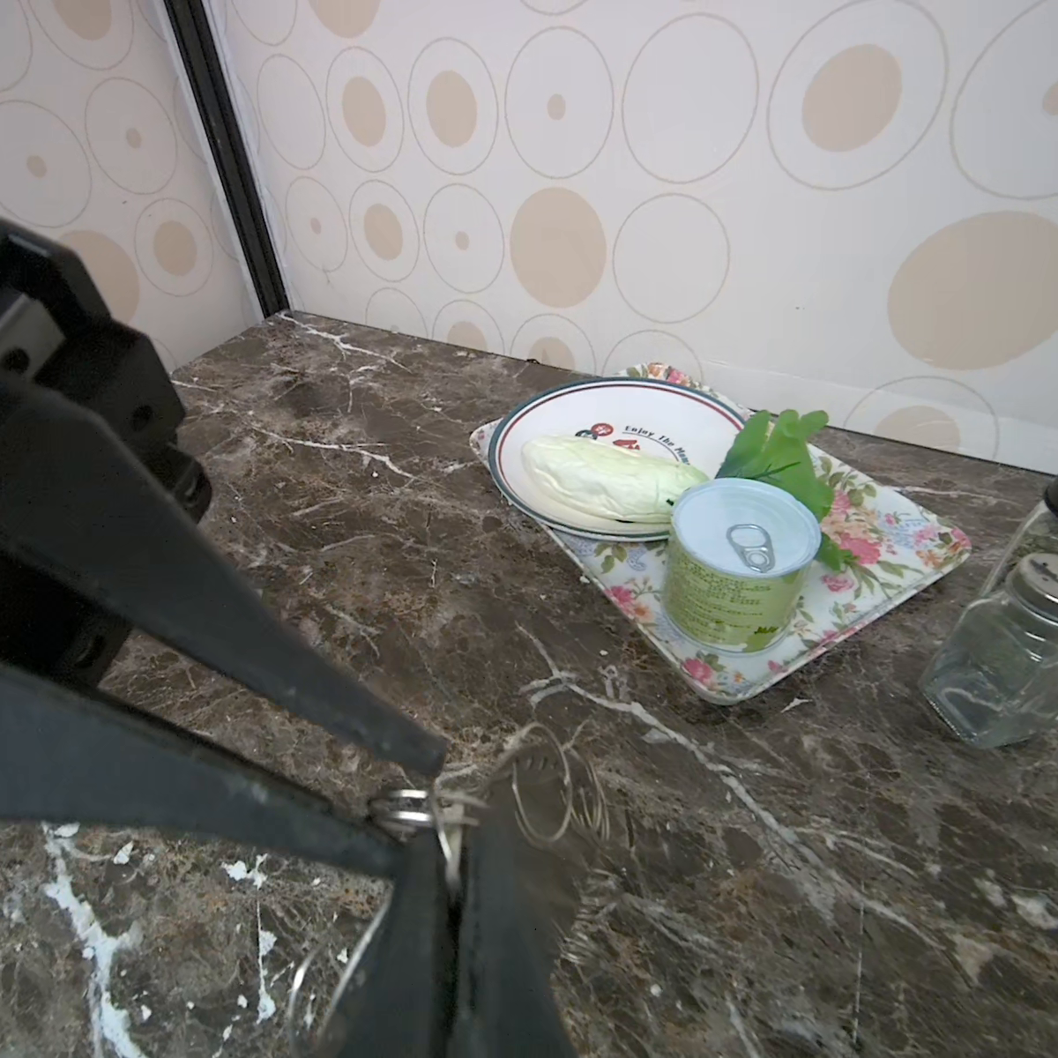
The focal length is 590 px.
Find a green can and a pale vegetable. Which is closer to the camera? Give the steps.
Green can: at (743, 534), depth ≈ 32.0 cm
Pale vegetable: at (602, 479), depth ≈ 39.4 cm
Compare the depths: 32.0 < 39.4
Closer: green can
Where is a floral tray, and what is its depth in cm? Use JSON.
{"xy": [908, 548], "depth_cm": 38.0}
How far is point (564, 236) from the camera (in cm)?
57.5
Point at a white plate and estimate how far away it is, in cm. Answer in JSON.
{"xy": [661, 420], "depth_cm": 49.2}
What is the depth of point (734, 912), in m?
0.252
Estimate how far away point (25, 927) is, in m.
0.280
